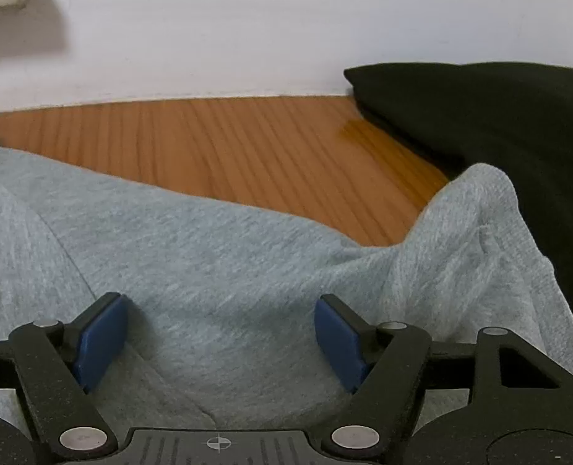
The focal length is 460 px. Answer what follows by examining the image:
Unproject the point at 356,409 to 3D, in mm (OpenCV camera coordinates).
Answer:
(12, 28, 69)

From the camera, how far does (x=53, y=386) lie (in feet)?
0.219

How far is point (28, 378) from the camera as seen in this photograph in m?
0.067

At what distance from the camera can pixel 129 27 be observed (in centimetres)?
31.3

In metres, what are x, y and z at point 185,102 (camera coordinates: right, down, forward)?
(-0.080, -0.105, 0.357)

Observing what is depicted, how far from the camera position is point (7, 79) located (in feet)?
1.049

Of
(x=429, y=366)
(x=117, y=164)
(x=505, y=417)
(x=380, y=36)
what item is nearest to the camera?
(x=505, y=417)

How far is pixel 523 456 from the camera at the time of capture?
0.054m

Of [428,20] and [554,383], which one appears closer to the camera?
[554,383]

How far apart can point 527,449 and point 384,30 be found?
409 mm

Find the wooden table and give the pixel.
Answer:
[211, 133]

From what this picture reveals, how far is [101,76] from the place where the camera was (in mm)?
341

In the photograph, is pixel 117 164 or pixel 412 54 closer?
pixel 117 164

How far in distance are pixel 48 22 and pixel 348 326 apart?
0.322 meters

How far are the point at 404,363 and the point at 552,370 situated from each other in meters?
0.031

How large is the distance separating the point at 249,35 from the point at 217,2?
0.135ft

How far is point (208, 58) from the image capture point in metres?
0.352

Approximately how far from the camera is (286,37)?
1.211 feet
